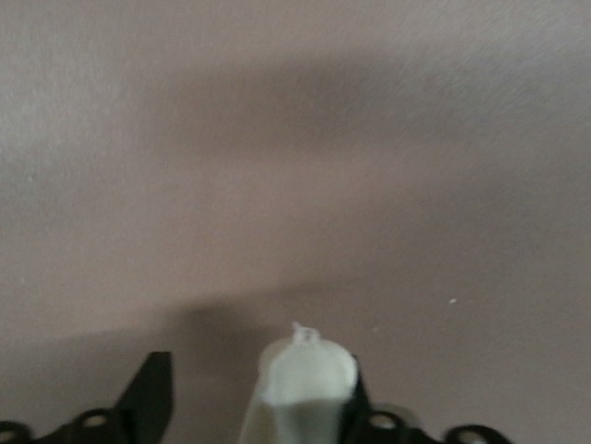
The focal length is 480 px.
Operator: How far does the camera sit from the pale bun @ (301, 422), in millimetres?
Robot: 136 millimetres.
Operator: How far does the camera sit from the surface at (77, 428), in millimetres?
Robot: 111 millimetres.
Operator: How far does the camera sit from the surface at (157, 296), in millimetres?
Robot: 179 millimetres.
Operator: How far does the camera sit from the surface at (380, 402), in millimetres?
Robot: 204 millimetres.
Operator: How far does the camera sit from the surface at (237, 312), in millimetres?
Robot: 186 millimetres.
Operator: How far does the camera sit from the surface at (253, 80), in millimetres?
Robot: 168 millimetres.
